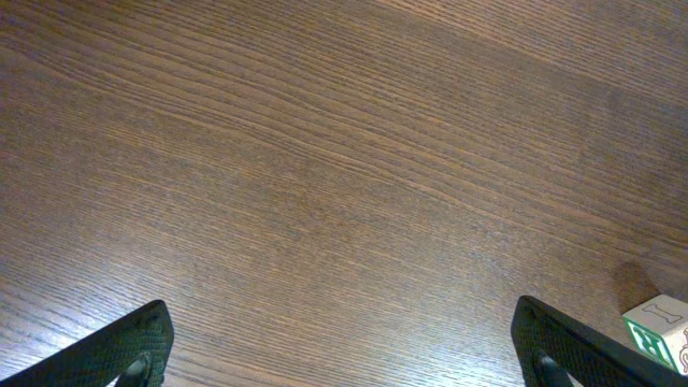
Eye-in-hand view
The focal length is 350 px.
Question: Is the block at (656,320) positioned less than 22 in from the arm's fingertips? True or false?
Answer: True

